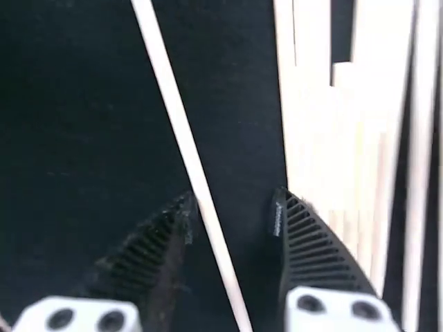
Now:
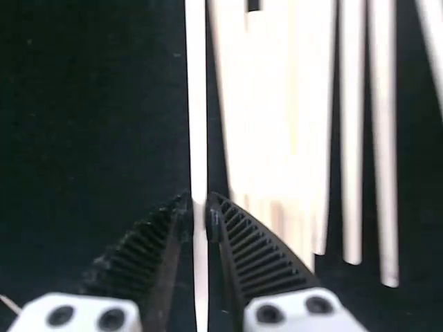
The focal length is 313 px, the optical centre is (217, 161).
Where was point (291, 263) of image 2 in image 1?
on the gripper
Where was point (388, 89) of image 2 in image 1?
out of view
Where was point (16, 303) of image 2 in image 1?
out of view
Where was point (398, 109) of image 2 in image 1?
out of view
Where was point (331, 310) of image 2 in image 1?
on the gripper
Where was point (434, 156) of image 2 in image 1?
out of view
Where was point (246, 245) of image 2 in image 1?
on the gripper
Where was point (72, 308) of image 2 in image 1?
on the gripper
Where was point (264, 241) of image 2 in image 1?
on the gripper
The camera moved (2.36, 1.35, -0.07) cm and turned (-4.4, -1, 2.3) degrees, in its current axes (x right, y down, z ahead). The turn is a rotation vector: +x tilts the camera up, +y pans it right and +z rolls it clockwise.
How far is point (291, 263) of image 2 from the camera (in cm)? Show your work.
In image 1: it moves with the camera, so can't triangulate
Depth ~ 9.3 cm
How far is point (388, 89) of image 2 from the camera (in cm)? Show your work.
In image 1: out of view, so can't triangulate
Depth ~ 11.6 cm
